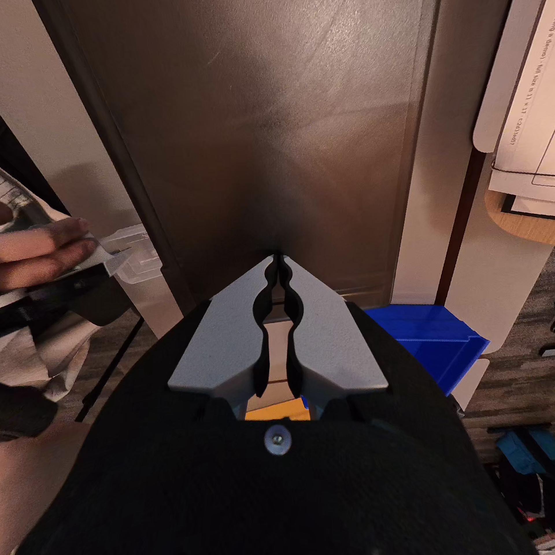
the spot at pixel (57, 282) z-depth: 0.171 metres
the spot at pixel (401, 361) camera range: 0.071 metres
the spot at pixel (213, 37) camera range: 0.096 metres
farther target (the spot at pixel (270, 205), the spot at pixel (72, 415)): The spot at pixel (72, 415)
